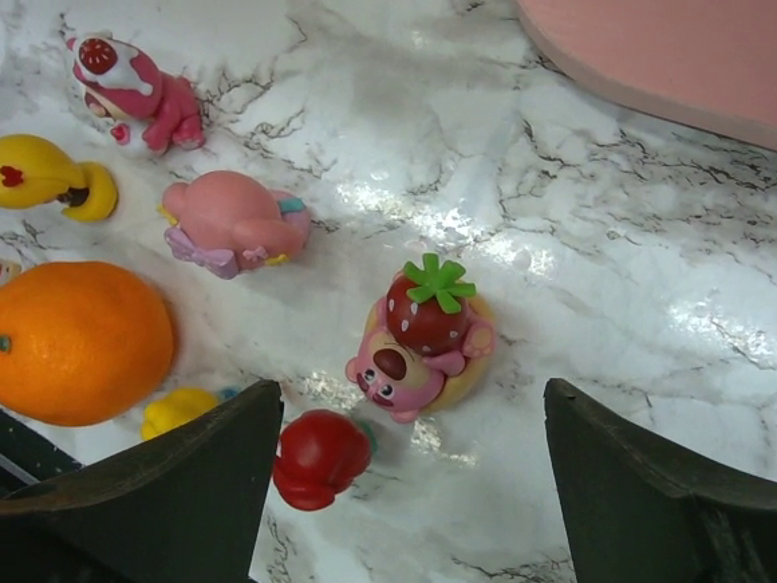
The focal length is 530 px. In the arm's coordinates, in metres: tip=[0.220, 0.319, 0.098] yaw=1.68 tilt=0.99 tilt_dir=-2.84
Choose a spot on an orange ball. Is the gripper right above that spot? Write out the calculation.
Orange ball: at (81, 342)
Where the gripper would land: (461, 387)
Error right in the image ≈ -0.147 m
Error up in the image ≈ 0.018 m
Image right, in the arm's axes = (cos(yaw), sin(yaw)) = (cos(1.68), sin(1.68)) = (-0.109, 0.994)
Image up, in the arm's axes = (-sin(yaw), cos(yaw)) = (-0.994, -0.109)
Move = error right × image right + error up × image up = -0.147 × (-0.109, 0.994) + 0.018 × (-0.994, -0.109) = (-0.002, -0.148) m
New position = tip + move = (0.220, 0.319) + (-0.002, -0.148) = (0.218, 0.171) m
Distance to move = √((-0.002)² + (-0.148)²) = 0.148 m
Lined up (within 0.02 m)? 0.148 ≥ 0.02, so no
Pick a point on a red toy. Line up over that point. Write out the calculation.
Red toy: at (319, 459)
Where the gripper would land: (461, 387)
Error right in the image ≈ -0.048 m
Error up in the image ≈ -0.026 m
Image right, in the arm's axes = (cos(yaw), sin(yaw)) = (cos(1.68), sin(1.68)) = (-0.109, 0.994)
Image up, in the arm's axes = (-sin(yaw), cos(yaw)) = (-0.994, -0.109)
Move = error right × image right + error up × image up = -0.048 × (-0.109, 0.994) + (-0.026) × (-0.994, -0.109) = (0.031, -0.045) m
New position = tip + move = (0.220, 0.319) + (0.031, -0.045) = (0.251, 0.274) m
Distance to move = √(0.031² + (-0.045)²) = 0.055 m
Lined up to begin with (within 0.02 m)? 0.055 ≥ 0.02, so no
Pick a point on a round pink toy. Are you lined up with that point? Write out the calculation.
Round pink toy: at (240, 220)
Where the gripper would land: (461, 387)
Error right in the image ≈ -0.078 m
Error up in the image ≈ 0.064 m
Image right, in the arm's axes = (cos(yaw), sin(yaw)) = (cos(1.68), sin(1.68)) = (-0.109, 0.994)
Image up, in the arm's axes = (-sin(yaw), cos(yaw)) = (-0.994, -0.109)
Move = error right × image right + error up × image up = -0.078 × (-0.109, 0.994) + 0.064 × (-0.994, -0.109) = (-0.055, -0.085) m
New position = tip + move = (0.220, 0.319) + (-0.055, -0.085) = (0.165, 0.234) m
Distance to move = √((-0.055)² + (-0.085)²) = 0.101 m
Lined up (within 0.02 m)? 0.101 ≥ 0.02, so no
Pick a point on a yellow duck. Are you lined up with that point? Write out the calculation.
Yellow duck: at (47, 174)
Where the gripper would land: (461, 387)
Error right in the image ≈ -0.189 m
Error up in the image ≈ 0.098 m
Image right, in the arm's axes = (cos(yaw), sin(yaw)) = (cos(1.68), sin(1.68)) = (-0.109, 0.994)
Image up, in the arm's axes = (-sin(yaw), cos(yaw)) = (-0.994, -0.109)
Move = error right × image right + error up × image up = -0.189 × (-0.109, 0.994) + 0.098 × (-0.994, -0.109) = (-0.077, -0.199) m
New position = tip + move = (0.220, 0.319) + (-0.077, -0.199) = (0.143, 0.120) m
Distance to move = √((-0.077)² + (-0.199)²) = 0.213 m
Lined up (within 0.02 m)? 0.213 ≥ 0.02, so no
